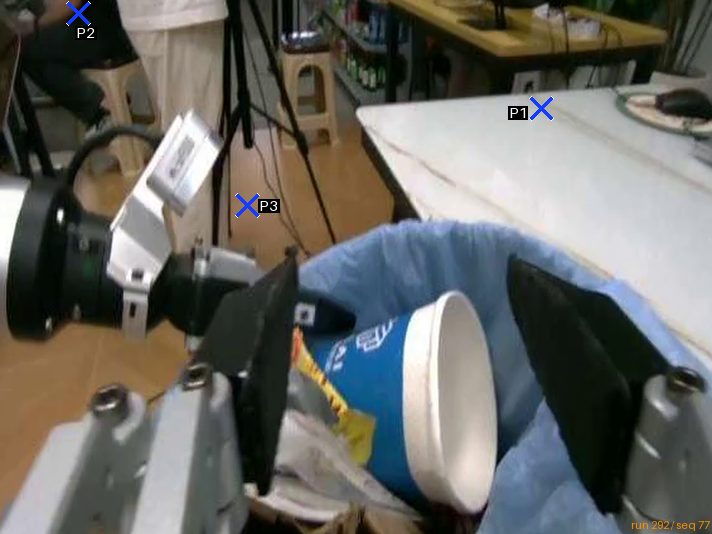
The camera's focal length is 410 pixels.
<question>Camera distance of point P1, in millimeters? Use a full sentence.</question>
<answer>The depth of point P1 is 857 mm.</answer>
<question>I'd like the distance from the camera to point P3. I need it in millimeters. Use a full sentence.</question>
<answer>The camera sees point P3 at a depth of 2188 mm.</answer>
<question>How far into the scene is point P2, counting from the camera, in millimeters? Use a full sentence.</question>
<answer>The depth of point P2 is 2189 mm.</answer>
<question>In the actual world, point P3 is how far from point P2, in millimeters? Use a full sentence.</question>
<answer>Measured point to point, point P3 and point P2 are 1176 mm apart.</answer>
